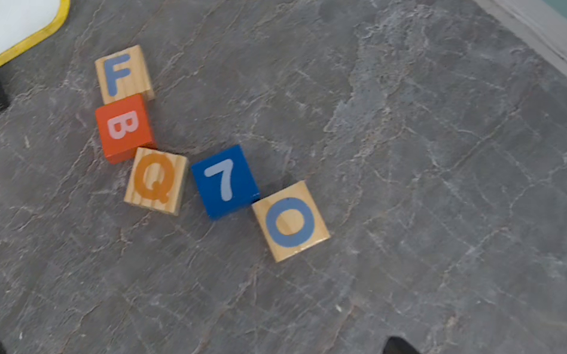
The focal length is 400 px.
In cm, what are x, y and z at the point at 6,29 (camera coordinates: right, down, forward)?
(-17.0, -8.5, 21.3)

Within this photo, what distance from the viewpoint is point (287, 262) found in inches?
8.93

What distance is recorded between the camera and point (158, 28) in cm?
25.1

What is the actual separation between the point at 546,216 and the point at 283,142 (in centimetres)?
13.7

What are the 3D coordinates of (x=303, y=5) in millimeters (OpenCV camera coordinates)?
(11, -104, 262)

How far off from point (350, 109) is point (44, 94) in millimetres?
195

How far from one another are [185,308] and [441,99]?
182mm

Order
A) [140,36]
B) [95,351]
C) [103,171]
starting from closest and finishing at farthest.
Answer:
1. [95,351]
2. [103,171]
3. [140,36]

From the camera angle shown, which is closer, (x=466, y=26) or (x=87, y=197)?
(x=87, y=197)

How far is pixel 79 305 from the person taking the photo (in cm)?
21.2

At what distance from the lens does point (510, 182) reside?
24.6 centimetres

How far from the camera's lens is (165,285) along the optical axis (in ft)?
0.717

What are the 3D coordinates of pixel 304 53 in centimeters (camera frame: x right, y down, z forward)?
(1.1, -7.2, 25.4)

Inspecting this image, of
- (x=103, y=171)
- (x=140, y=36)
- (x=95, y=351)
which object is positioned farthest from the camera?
(x=140, y=36)

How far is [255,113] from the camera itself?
243 millimetres

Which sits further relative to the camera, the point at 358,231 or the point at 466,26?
the point at 466,26

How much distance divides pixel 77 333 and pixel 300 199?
0.461 feet

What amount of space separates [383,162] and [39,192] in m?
0.204

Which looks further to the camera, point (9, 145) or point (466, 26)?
point (466, 26)

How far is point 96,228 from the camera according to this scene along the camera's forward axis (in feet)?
0.726

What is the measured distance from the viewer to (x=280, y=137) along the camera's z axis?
0.792 feet

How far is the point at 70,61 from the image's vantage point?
242mm

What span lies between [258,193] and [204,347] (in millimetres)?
80
